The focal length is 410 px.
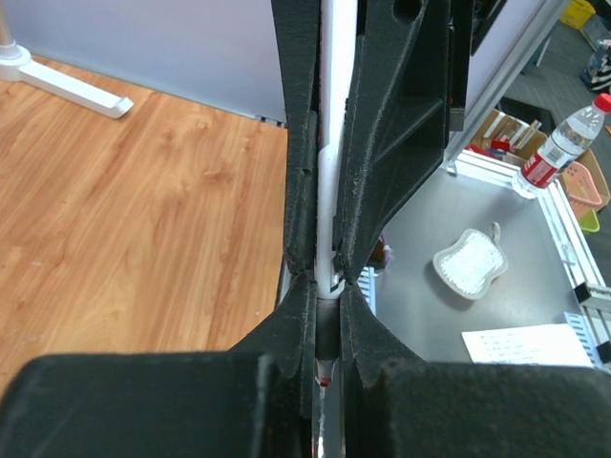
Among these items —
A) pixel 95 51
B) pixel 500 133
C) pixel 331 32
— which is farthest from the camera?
pixel 500 133

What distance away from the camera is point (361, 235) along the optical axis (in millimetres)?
120

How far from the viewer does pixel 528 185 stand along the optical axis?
80.0 cm

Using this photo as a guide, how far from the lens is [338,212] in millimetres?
120

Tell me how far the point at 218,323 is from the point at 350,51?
41.3 centimetres

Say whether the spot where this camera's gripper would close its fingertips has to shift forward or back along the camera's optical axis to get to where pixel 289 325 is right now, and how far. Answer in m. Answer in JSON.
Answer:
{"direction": "back", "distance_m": 0.055}

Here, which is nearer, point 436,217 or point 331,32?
point 331,32

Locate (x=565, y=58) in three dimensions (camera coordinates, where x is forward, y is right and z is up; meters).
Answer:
(4.034, 2.662, 1.745)

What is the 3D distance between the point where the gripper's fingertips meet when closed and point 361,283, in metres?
0.432

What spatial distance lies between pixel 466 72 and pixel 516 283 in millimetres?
589

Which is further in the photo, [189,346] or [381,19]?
[189,346]

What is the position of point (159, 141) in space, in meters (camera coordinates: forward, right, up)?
(0.635, -0.218, 0.131)

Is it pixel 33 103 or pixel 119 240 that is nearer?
pixel 119 240

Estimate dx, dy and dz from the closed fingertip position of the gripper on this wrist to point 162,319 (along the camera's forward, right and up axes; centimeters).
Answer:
(31.9, -16.7, -8.1)

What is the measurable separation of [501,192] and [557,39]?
15.456ft

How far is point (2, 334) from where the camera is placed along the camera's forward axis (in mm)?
418

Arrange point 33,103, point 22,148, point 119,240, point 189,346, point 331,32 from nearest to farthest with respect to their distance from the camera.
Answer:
point 331,32
point 189,346
point 119,240
point 22,148
point 33,103

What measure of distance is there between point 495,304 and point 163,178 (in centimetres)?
52.6

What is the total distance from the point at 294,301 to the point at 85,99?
642mm

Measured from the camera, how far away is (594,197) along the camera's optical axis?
183.0 cm

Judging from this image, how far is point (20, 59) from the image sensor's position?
0.625 metres

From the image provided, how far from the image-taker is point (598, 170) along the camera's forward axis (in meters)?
2.163

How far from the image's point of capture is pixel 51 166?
55.5cm

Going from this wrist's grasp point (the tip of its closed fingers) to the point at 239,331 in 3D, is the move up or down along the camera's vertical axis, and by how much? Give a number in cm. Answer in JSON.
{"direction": "down", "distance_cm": 9.9}

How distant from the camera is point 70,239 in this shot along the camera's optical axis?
0.499 meters

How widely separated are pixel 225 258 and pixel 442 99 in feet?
1.404

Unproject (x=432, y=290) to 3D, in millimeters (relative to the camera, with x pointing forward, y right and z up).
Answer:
(601, 190, -92)
